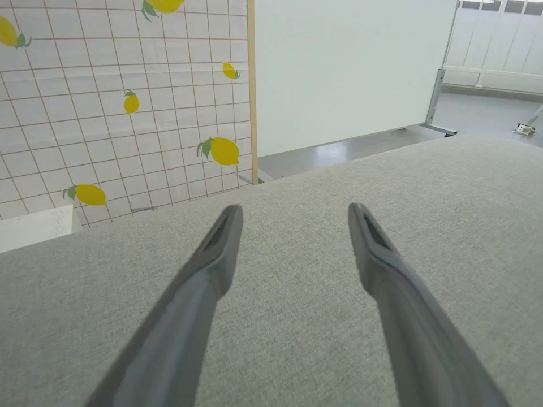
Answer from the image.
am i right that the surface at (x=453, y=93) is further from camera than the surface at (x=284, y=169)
yep

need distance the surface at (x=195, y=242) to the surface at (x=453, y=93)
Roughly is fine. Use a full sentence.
A string stretched from the surface at (x=195, y=242) to the surface at (x=453, y=93) would measure 341cm.

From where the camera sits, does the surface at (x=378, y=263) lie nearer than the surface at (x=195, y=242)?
yep

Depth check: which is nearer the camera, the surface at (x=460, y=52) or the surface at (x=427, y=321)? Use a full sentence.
Weighing the surface at (x=460, y=52) against the surface at (x=427, y=321) for camera distance, the nearer is the surface at (x=427, y=321).

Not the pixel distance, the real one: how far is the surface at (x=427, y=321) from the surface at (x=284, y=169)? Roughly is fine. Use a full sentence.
Measured in 3D, the distance from the surface at (x=427, y=321) to the surface at (x=284, y=169) is 107cm.

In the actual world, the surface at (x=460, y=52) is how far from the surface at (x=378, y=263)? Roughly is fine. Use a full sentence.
The surface at (x=378, y=263) lies at a distance from the surface at (x=460, y=52) of about 345cm.

